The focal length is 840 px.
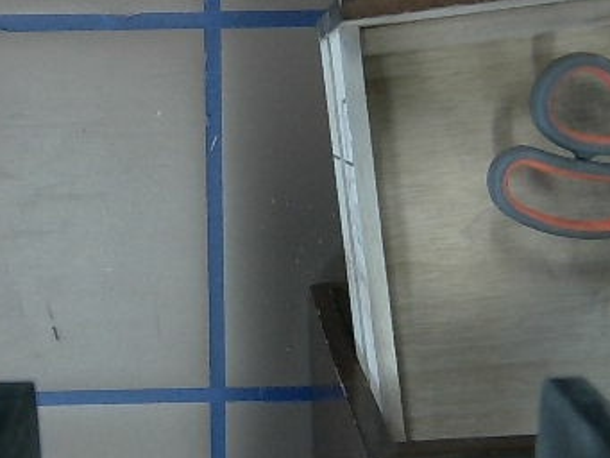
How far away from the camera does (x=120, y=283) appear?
1.704 feet

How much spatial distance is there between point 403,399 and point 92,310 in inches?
8.44

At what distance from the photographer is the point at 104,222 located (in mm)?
509

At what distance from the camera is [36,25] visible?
0.476 m

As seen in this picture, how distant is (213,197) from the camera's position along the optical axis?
0.511 metres

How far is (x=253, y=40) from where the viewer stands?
1.609ft

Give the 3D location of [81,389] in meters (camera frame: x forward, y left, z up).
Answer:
(0.534, 0.144, -0.103)

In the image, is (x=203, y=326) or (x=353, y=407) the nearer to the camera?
(x=353, y=407)

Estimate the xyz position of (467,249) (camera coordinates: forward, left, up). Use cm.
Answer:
(40.3, -7.6, -0.9)

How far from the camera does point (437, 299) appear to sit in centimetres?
40.4

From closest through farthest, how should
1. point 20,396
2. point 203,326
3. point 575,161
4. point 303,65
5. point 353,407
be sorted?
point 20,396 < point 353,407 < point 575,161 < point 303,65 < point 203,326

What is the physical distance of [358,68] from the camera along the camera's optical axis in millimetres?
340

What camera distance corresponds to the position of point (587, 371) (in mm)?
415

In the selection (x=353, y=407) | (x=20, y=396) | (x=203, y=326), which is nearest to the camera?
(x=20, y=396)

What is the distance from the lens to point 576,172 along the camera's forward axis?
1.305 feet

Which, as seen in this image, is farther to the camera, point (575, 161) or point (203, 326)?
point (203, 326)

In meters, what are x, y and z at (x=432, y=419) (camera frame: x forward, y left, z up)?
(0.413, -0.060, -0.091)

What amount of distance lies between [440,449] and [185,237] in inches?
9.20

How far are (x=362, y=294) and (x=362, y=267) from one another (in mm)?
17

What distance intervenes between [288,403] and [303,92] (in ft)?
0.659

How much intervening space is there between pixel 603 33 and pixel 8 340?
385mm

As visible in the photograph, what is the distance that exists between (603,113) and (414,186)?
0.306ft

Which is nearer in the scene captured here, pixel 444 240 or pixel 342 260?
pixel 444 240
